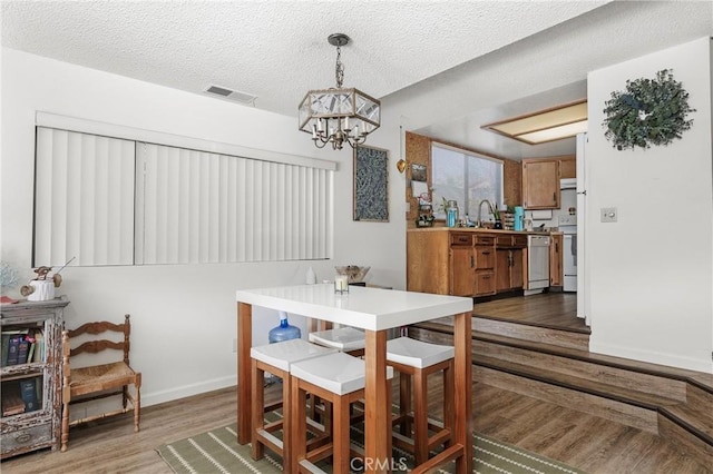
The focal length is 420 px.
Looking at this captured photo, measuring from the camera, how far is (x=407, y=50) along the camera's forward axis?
2721mm

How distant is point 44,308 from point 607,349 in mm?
3872

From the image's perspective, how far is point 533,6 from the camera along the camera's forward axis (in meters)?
2.26

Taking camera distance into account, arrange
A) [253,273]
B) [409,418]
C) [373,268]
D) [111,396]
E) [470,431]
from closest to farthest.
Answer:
[470,431], [409,418], [111,396], [253,273], [373,268]

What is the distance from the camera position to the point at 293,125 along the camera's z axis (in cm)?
402

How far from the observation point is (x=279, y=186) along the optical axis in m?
3.95

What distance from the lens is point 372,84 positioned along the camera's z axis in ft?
10.8

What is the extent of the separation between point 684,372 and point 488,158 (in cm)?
433

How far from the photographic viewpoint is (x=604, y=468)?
222 cm

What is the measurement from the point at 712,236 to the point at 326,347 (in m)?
2.64

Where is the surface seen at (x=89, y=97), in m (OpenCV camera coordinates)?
(-1.88, -0.98, 2.96)

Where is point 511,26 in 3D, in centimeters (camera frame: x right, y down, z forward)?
(91, -123, 245)

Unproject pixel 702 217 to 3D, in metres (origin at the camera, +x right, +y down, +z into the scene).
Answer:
(2.33, -0.13, 2.84)

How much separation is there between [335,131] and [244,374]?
5.04 ft

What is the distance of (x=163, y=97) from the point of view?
3262 millimetres

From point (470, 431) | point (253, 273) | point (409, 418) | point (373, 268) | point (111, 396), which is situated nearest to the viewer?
point (470, 431)

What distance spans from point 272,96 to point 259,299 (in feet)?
6.18

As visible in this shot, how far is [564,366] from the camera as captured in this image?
331cm

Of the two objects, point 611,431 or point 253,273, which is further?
point 253,273

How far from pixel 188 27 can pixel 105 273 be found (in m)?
1.78

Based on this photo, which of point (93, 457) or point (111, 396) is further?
point (111, 396)

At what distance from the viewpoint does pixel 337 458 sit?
1.83m

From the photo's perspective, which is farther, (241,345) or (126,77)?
(126,77)
